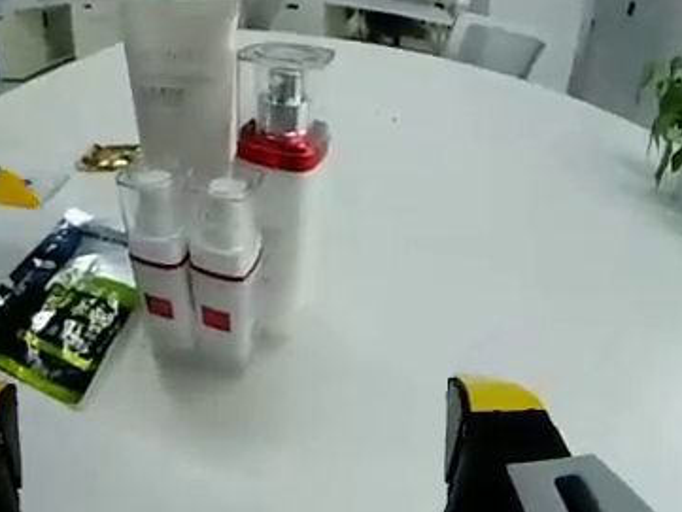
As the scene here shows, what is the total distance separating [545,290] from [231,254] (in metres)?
0.281

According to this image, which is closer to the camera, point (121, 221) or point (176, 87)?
point (176, 87)

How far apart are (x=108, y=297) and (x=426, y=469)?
226mm

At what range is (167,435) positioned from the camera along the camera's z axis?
182mm

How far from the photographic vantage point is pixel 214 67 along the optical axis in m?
0.158

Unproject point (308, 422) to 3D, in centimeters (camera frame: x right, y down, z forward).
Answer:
(-1.3, 9.1, 20.7)

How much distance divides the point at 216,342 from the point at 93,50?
3.050 m

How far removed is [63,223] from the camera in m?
0.281

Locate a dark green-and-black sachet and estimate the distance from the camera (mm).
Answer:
(57, 312), 215 mm

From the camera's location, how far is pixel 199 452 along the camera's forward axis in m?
0.179

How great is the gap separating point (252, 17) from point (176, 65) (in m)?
2.220

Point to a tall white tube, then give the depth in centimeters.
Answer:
(180, 80), 16.0 centimeters

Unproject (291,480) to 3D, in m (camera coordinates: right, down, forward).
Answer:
(-0.017, 0.113, 0.179)

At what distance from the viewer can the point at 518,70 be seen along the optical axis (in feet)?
3.934

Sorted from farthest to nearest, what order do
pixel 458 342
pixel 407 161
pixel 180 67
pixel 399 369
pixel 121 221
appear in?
pixel 407 161
pixel 121 221
pixel 458 342
pixel 399 369
pixel 180 67

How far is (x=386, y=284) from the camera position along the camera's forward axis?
299 mm

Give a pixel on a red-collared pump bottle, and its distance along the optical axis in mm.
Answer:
[278, 201], 175 mm

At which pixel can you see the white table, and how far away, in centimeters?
(539, 246), 36.9 centimeters

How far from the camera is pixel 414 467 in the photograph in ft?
0.639

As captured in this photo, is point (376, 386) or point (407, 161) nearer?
point (376, 386)

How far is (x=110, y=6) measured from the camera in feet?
6.622
